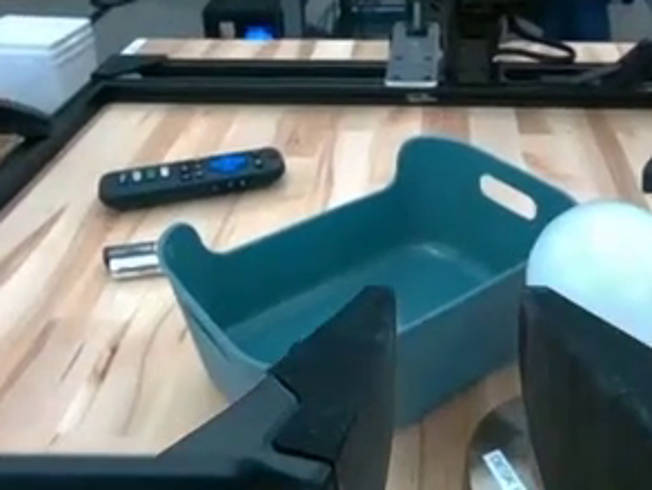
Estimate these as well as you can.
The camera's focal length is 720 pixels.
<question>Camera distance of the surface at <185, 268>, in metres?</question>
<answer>The depth is 0.392m.</answer>
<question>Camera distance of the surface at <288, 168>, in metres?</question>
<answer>The depth is 0.601m.</answer>
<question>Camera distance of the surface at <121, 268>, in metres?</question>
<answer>The depth is 0.490m.</answer>
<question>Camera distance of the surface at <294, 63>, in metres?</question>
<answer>The depth is 0.744m.</answer>
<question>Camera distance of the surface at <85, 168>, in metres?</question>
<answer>The depth is 0.619m.</answer>
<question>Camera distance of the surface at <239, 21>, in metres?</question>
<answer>The depth is 2.131m.</answer>
